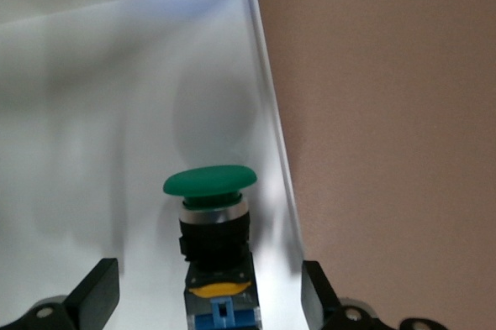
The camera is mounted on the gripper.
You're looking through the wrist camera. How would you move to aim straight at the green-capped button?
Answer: 0.001 m left, 0.048 m up
